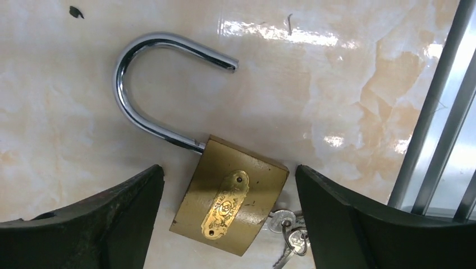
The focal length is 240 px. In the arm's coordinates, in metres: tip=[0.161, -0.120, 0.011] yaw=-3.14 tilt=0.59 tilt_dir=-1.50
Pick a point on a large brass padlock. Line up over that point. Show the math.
Large brass padlock: pixel (233, 202)
Where the gripper would land: (231, 169)
Error right in the picture ≈ 0.001 m
Error up in the picture ≈ -0.015 m
Picture right, in the arm's axes = (cos(yaw), sin(yaw)) = (cos(-3.14), sin(-3.14)) = (-1.000, -0.002)
Picture up, in the arm's axes = (-sin(yaw), cos(yaw)) = (0.002, -1.000)
Move = error right · picture right + error up · picture up = 0.001 · (-1.000, -0.002) + (-0.015) · (0.002, -1.000) = (-0.001, 0.015) m
Target = tip + move = (0.161, -0.120) + (-0.001, 0.015) = (0.160, -0.105) m
Length of the move = √((-0.001)² + 0.015²) = 0.015 m
Lined up to begin with (within 0.02 m)? 0.015 < 0.02, so yes
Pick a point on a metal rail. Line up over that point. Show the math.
Metal rail: pixel (443, 112)
Where the gripper would land: (231, 169)
Error right in the picture ≈ 0.123 m
Error up in the picture ≈ 0.038 m
Picture right, in the arm's axes = (cos(yaw), sin(yaw)) = (cos(-3.14), sin(-3.14)) = (-1.000, -0.002)
Picture up, in the arm's axes = (-sin(yaw), cos(yaw)) = (0.002, -1.000)
Move = error right · picture right + error up · picture up = 0.123 · (-1.000, -0.002) + 0.038 · (0.002, -1.000) = (-0.123, -0.038) m
Target = tip + move = (0.161, -0.120) + (-0.123, -0.038) = (0.038, -0.158) m
Length of the move = √((-0.123)² + (-0.038)²) = 0.129 m
Lined up to begin with (within 0.02 m)? 0.129 ≥ 0.02, so no
